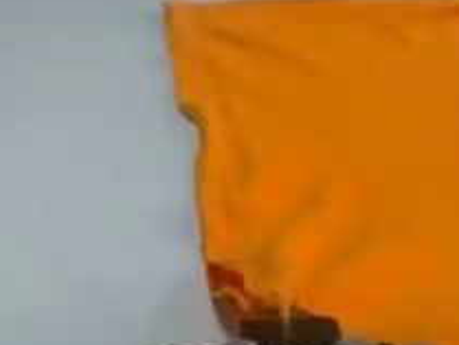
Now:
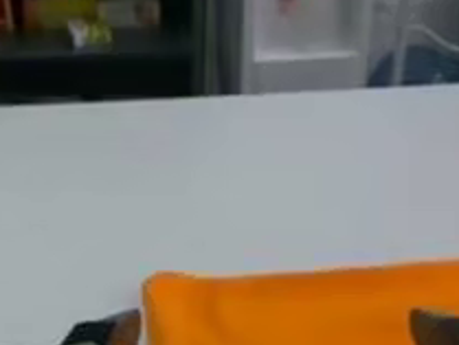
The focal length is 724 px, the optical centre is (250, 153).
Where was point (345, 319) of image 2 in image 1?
[315, 101]
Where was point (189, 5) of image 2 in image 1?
out of view
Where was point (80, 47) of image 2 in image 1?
out of view
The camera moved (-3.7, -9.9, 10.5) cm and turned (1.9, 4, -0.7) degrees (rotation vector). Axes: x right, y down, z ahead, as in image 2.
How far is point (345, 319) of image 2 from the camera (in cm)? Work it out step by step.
Same point in image 1: (315, 101)
Lens distortion: small
Corrected for the turn = (315, 101) rotated by (-1.9, -4, 0.7) degrees = (265, 126)
Shift in y = 126 - 319 = -193 px
Pixels from centre = 126 - 153 = -27 px
Depth = (focal length * move down - pixels from centre * move ahead) / shift = (724 * (-9.9) - (-27) * 10.5) / (-193) = (-7167.6 - (-283.5)) / (-193) = -6884.1 / (-193) = 35.7 cm
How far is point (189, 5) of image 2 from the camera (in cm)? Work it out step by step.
Same point in image 1: out of view, so can't triangulate
Estimated depth ~ 179.0 cm
